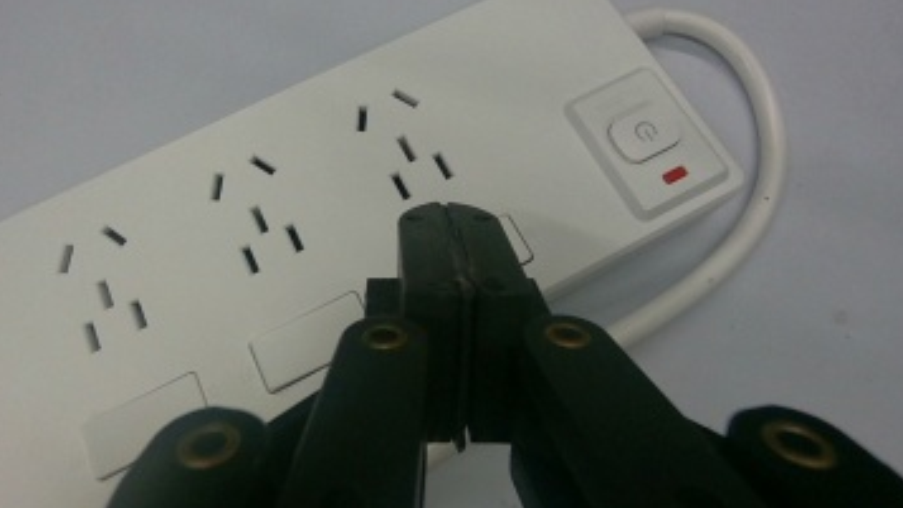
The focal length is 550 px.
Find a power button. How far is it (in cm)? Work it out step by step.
Position in the image: (643, 132)
Edges: (632, 113), (657, 154)
Apparent size = sqrt((657 - 632)^2 + (154 - 113)^2) = 48 px
Physical size: about 1.3 cm
Distance from the camera = focal length * physical size / apparent size = 550 * 1.3 / 48 = 14.9 cm
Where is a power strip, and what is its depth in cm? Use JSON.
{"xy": [158, 299], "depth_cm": 14.1}
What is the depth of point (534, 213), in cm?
14.2
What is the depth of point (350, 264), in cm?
14.1
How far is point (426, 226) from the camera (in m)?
0.094
